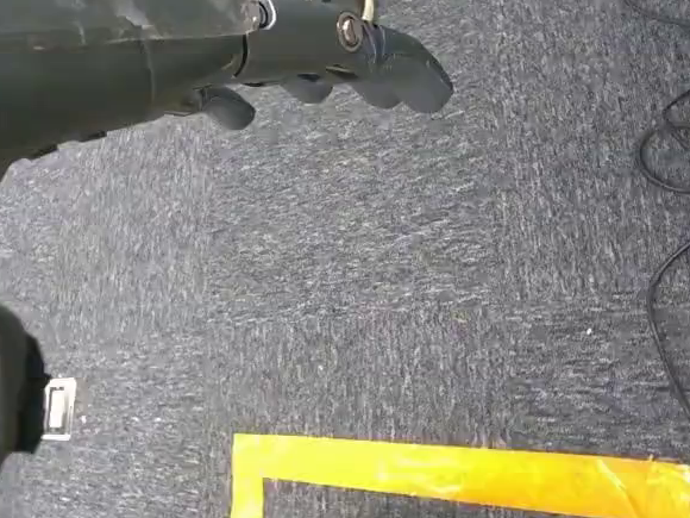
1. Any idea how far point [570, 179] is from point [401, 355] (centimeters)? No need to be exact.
~29 cm
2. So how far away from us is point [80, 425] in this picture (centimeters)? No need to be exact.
~99 cm
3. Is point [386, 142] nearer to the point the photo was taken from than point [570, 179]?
No
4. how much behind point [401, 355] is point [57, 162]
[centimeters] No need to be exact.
~60 cm
